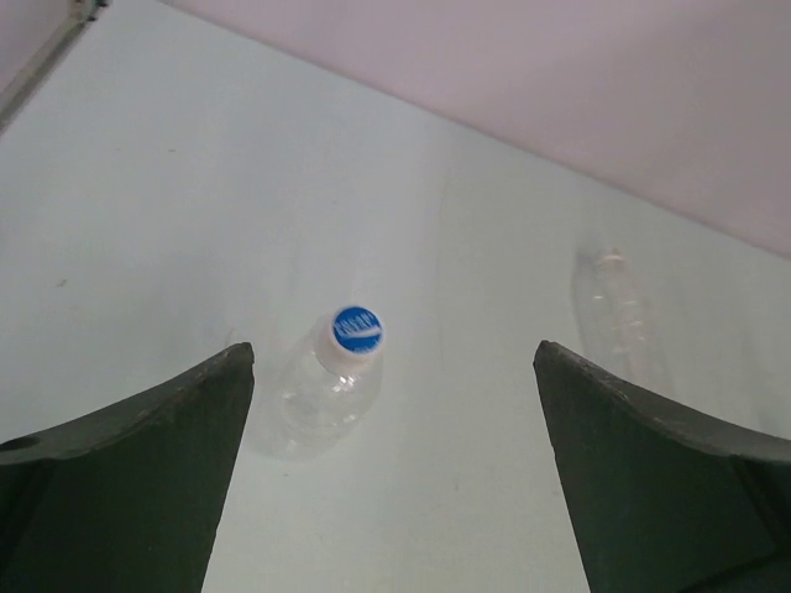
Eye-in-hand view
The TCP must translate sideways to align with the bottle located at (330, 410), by 5.7 cm left.
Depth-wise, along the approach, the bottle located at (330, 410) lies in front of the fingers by 11.0 cm.
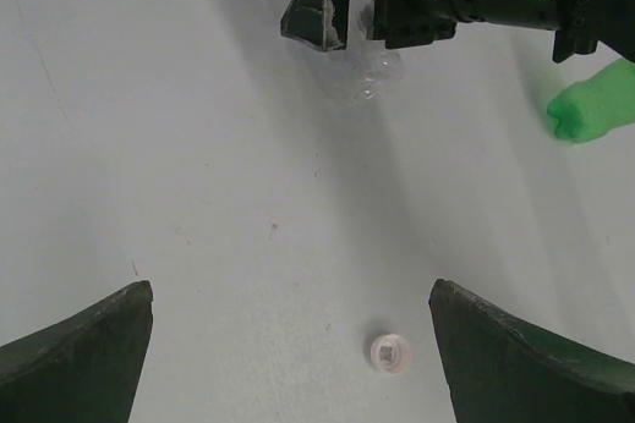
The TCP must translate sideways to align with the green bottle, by 30.0 cm right.
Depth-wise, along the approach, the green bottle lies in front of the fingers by 28.8 cm.
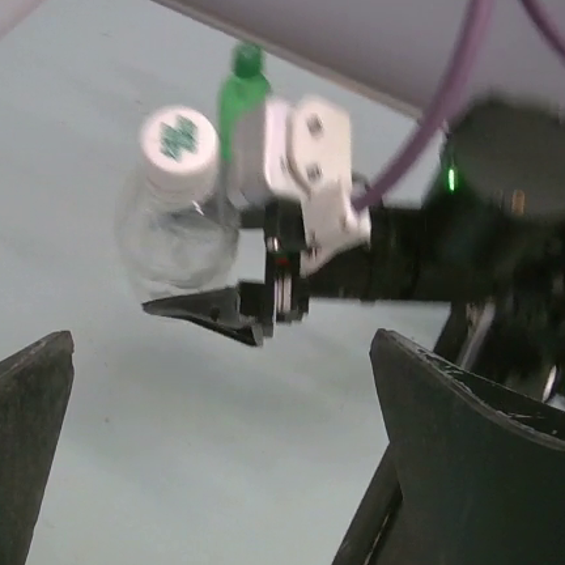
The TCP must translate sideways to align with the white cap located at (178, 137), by 1.6 cm left.
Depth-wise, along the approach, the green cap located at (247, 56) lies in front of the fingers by 39.9 cm.
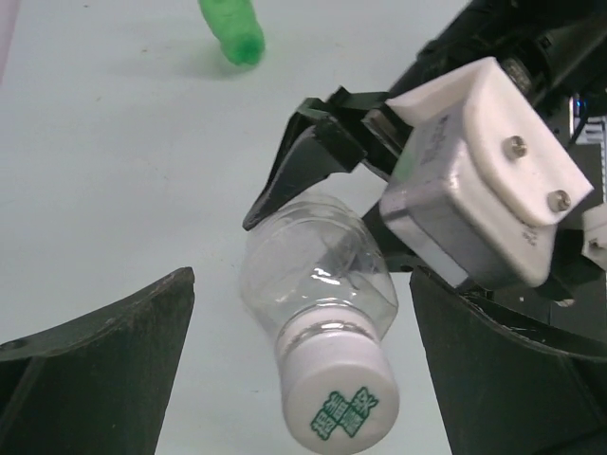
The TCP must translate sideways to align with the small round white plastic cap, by 0.9 cm right.
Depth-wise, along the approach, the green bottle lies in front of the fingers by 39.6 cm.
